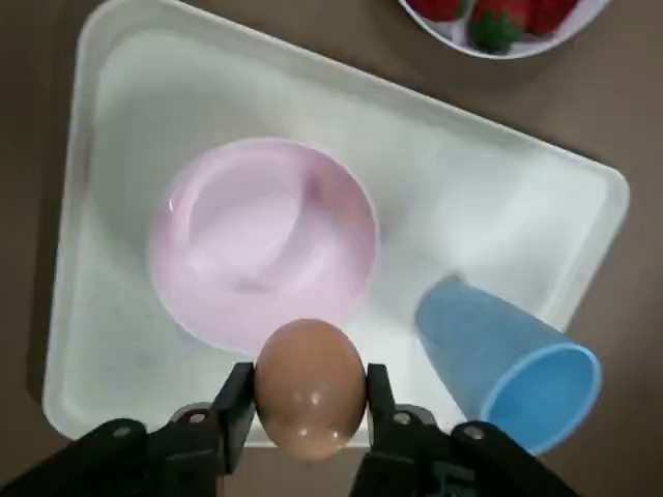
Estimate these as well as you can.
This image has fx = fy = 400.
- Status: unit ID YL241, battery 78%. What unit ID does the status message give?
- YL241
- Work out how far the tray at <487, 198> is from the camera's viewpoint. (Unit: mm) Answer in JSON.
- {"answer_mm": 292}
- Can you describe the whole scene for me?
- A black gripper holds a brown egg above a white tray. A pink bowl sits on the tray, with a blue cup lying on its side at the right. Part of a bowl of strawberries shows at the top of the view.
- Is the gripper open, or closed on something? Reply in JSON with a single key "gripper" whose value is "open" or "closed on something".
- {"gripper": "closed on something"}
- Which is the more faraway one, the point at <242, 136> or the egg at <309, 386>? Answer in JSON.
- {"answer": "point at <242, 136>"}
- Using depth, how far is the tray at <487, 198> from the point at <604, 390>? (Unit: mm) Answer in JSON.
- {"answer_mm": 295}
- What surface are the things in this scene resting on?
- They are on a plain brown surface, some of them in a white tray.
